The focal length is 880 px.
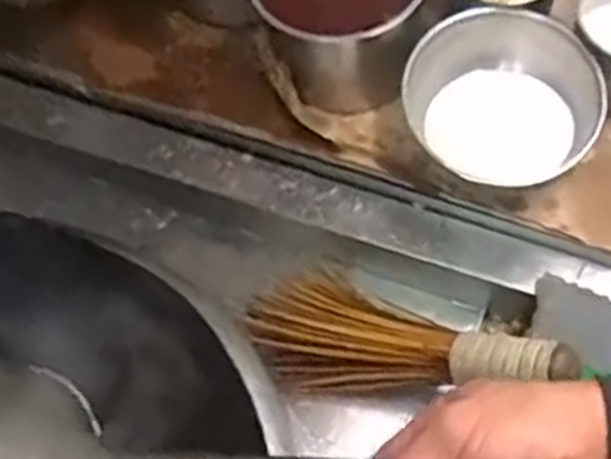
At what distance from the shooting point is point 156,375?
0.652 metres

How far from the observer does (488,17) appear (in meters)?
0.776

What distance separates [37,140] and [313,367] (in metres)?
0.362

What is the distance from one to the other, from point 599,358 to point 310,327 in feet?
0.849

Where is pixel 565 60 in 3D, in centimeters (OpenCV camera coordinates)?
(22.7, -14.5, 76.8)

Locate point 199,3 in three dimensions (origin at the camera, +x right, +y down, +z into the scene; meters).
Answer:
(-0.095, -0.208, 0.889)

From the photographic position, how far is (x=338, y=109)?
33.22 inches

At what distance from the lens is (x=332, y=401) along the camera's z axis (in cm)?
78.7

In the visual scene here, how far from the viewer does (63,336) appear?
0.668 m

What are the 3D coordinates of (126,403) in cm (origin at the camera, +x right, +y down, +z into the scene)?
(-12.9, 12.9, 65.8)

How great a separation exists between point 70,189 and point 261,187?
0.198m

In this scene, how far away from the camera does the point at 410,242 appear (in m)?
0.800

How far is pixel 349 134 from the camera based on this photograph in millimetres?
829

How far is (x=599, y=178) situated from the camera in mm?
787

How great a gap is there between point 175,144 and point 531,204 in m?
0.349

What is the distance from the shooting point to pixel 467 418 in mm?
423
